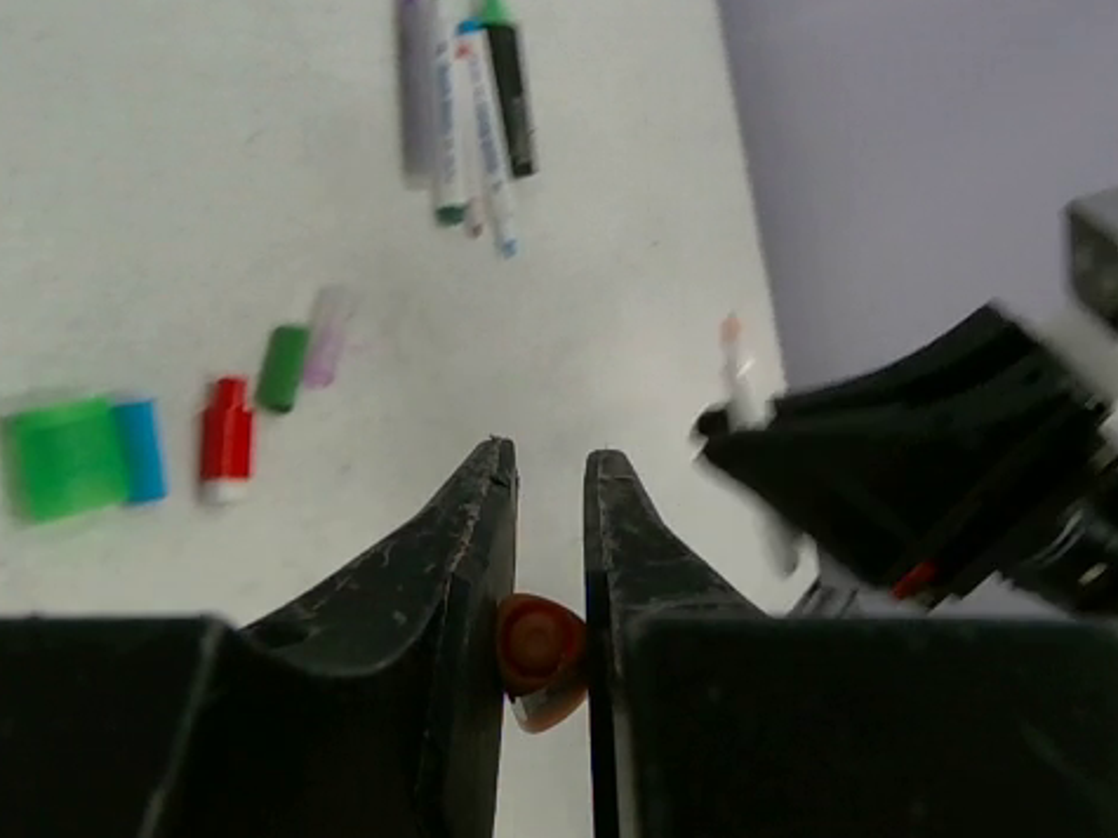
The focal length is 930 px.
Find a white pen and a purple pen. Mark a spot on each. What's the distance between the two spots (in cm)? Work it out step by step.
White pen: at (471, 50), depth ≈ 43.6 cm
Purple pen: at (420, 125), depth ≈ 40.3 cm
Gap in the image plane ≈ 4.8 cm
Depth gap = 43.6 − 40.3 = 3.3 cm
Straight-line distance = √(gap in the image plane² + depth gap²) = √(4.8² + 3.3²) = 5.8 cm
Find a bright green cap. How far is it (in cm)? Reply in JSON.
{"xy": [493, 3], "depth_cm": 45.1}
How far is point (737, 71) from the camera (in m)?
0.804
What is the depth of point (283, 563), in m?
0.322
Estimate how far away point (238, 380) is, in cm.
30.5
